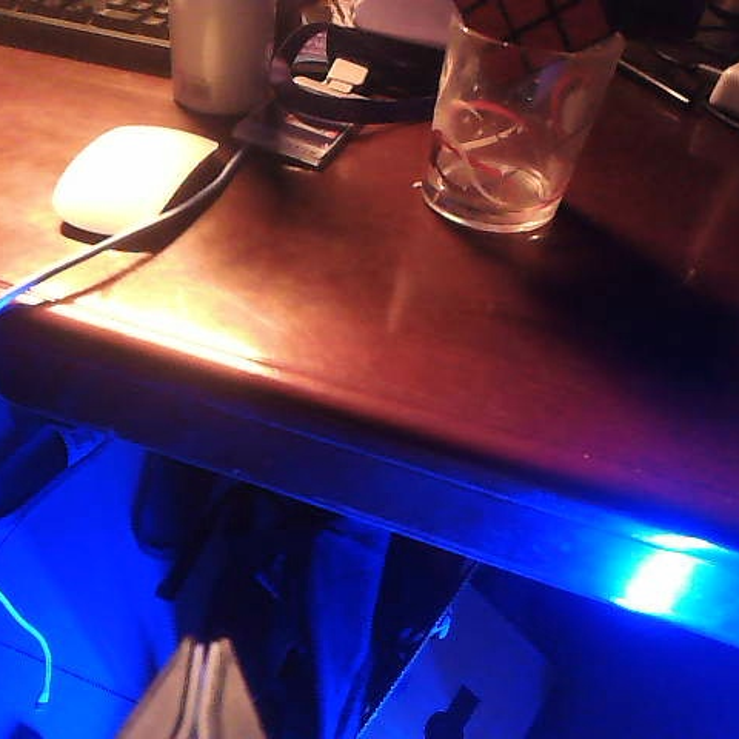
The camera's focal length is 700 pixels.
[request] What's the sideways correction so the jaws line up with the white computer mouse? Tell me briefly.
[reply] For the white computer mouse: 2.6 inches left.
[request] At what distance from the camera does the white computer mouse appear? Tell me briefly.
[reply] Estimated at 14.2 inches.
